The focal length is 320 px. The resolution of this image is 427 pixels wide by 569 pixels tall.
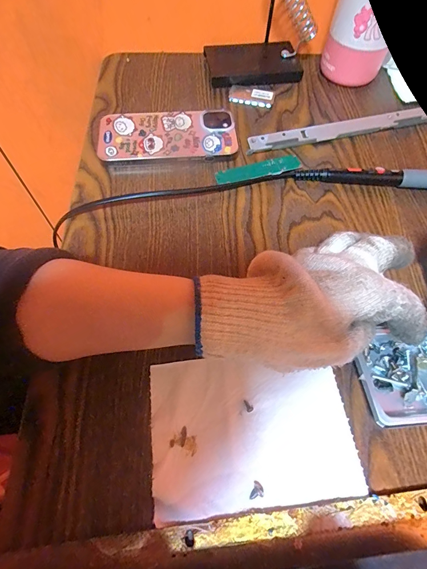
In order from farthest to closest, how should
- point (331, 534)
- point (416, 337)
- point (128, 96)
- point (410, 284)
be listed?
1. point (128, 96)
2. point (410, 284)
3. point (416, 337)
4. point (331, 534)

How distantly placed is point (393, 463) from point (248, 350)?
0.14 meters

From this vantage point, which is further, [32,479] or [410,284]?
[410,284]

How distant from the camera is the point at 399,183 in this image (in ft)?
1.02

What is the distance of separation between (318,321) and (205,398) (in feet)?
0.34

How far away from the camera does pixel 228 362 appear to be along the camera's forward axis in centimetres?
23.7

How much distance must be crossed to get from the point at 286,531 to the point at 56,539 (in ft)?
0.45

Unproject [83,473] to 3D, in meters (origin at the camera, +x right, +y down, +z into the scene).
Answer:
(-0.084, 0.122, 0.206)

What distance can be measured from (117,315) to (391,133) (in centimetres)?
35.4

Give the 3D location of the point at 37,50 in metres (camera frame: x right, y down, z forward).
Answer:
(-0.235, -0.313, 0.427)

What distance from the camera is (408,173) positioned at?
0.31 metres

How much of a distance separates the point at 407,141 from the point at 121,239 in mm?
328

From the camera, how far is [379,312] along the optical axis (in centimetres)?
19.0

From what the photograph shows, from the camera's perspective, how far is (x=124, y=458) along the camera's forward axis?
0.692 feet

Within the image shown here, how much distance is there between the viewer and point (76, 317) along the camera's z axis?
8.25 inches

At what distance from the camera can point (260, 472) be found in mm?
208

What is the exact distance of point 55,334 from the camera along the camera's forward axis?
8.24 inches

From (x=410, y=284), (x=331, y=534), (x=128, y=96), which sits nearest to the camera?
(x=331, y=534)

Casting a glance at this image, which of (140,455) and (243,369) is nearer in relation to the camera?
(140,455)

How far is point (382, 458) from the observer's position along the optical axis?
0.21m

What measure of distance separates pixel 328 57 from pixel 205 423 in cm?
42.2

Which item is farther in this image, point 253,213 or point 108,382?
point 253,213

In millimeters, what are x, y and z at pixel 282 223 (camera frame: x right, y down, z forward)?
(65, -57, 299)
